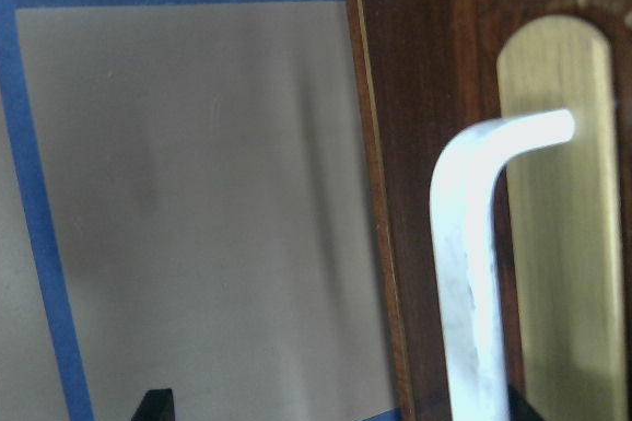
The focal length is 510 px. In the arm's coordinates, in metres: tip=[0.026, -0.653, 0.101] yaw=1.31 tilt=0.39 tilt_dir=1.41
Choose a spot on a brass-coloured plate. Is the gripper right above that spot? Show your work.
Brass-coloured plate: at (556, 61)
Going straight down, the gripper lands at: (233, 317)
Gap right in the picture ≈ 0.062 m
Gap up in the picture ≈ 0.101 m
Picture right, in the arm's axes = (cos(yaw), sin(yaw)) = (cos(1.31), sin(1.31)) = (0.258, 0.966)
Picture up, in the arm's axes = (-sin(yaw), cos(yaw)) = (-0.966, 0.258)
Move = gap right × picture right + gap up × picture up = 0.062 × (0.258, 0.966) + 0.101 × (-0.966, 0.258) = (-0.082, 0.086) m
New position = tip + move = (0.026, -0.653) + (-0.082, 0.086) = (-0.056, -0.567) m
Length of the move = √((-0.082)² + 0.086²) = 0.119 m
Lined up (within 0.02 m)? 0.119 ≥ 0.02, so no
